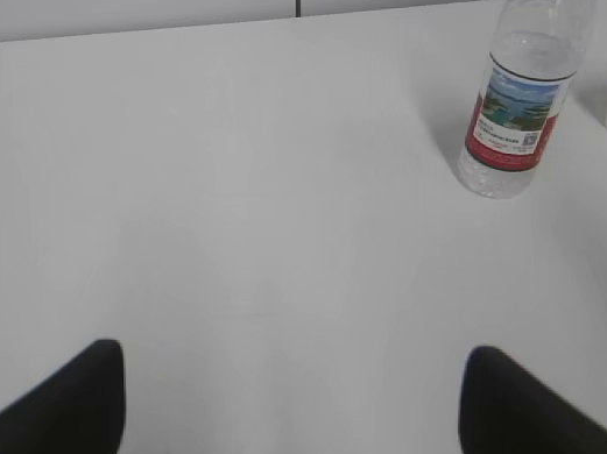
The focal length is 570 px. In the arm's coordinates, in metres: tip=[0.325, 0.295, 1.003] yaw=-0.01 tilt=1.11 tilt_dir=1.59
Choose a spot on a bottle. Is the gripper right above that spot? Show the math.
Bottle: pixel (542, 34)
Going straight down, the gripper lands: below the image
Offset right in the image ≈ 0.157 m
Offset up in the image ≈ 0.295 m
Image right, in the arm's axes = (cos(yaw), sin(yaw)) = (cos(-0.01), sin(-0.01)) = (1.000, -0.010)
Image up, in the arm's axes = (-sin(yaw), cos(yaw)) = (0.010, 1.000)
Move = offset right · image right + offset up · image up = 0.157 · (1.000, -0.010) + 0.295 · (0.010, 1.000) = (0.160, 0.293) m
Target = tip + move = (0.325, 0.295) + (0.160, 0.293) = (0.485, 0.588) m
Distance to move = √(0.160² + 0.293²) = 0.334 m
Lined up (within 0.02 m)? 0.334 ≥ 0.02, so no
